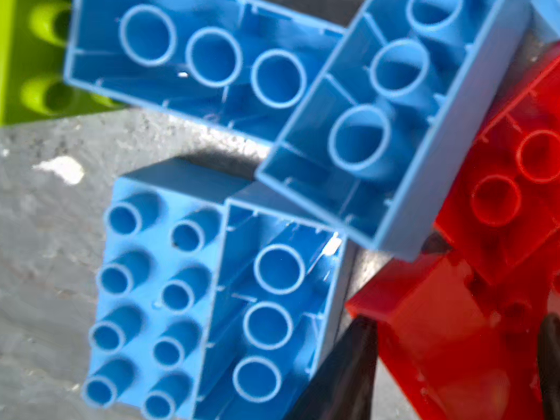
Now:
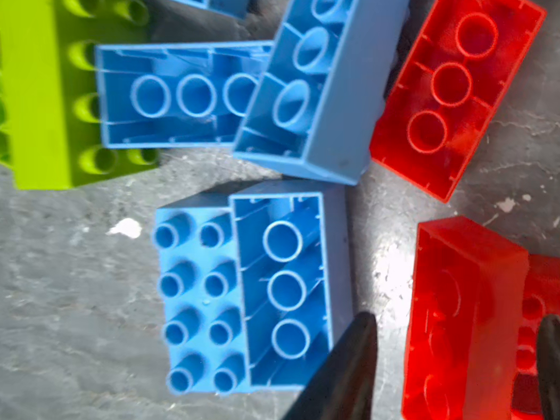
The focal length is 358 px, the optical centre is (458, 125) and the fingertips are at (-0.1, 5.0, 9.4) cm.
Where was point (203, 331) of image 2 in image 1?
[145, 340]
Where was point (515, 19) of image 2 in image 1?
out of view
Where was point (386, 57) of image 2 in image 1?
[484, 105]
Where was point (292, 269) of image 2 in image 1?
[282, 302]
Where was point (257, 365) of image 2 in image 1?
[206, 398]
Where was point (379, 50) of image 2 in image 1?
[482, 98]
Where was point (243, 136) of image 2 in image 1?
[279, 152]
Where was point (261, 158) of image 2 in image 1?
[300, 203]
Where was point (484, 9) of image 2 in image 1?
out of view
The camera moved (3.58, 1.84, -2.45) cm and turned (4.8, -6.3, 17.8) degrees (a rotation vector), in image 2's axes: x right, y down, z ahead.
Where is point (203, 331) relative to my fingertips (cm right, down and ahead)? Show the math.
Match in image 1: (145, 340)
Lens distortion: small
Without the rotation = (145, 340) rotated by (-4.8, 6.3, -17.8) degrees = (272, 445)
Disparity in y = 445 - 331 = 114 px
Pixels from centre = 445 - 125 = 320 px
Depth = (focal length · move down - pixels from centre · move ahead) / disparity = (358 · 1.84 - 320 · (-2.45)) / 114 = (658.72 - (-784)) / 114 = 1442.72 / 114 = 12.7 cm
Right of the camera ≈ -9.1 cm
Down from the camera ≈ 6.9 cm
Offset = (right, down, depth) - fingertips = (-9.1, 6.9, 12.7) - (-0.1, 5.0, 9.4) = (-9.0, 1.9, 3.3) cm
Between the fingers? no
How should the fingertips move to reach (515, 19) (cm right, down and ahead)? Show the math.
Match in image 1: out of view, so can't triangulate
Depth ≈ 11.2 cm
Right of the camera ≈ 1.8 cm
Down from the camera ≈ -3.1 cm
Offset = (right, down, depth) - fingertips = (1.8, -3.1, 11.2) - (-0.1, 5.0, 9.4) = (1.9, -8.1, 1.8) cm
Between the fingers? no
